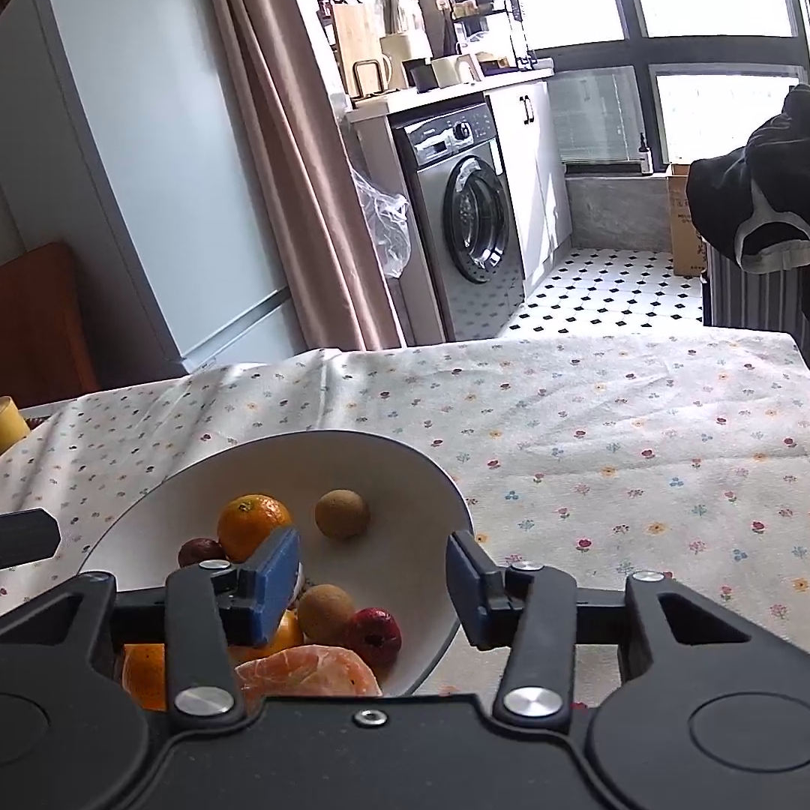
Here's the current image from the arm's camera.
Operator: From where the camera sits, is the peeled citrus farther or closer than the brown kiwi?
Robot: closer
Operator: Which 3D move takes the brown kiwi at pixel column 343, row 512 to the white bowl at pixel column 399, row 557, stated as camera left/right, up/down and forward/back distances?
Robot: 2.7 cm to the right / 1.7 cm down / 2.4 cm back
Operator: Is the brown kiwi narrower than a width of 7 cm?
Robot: yes
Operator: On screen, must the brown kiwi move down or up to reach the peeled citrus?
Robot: down
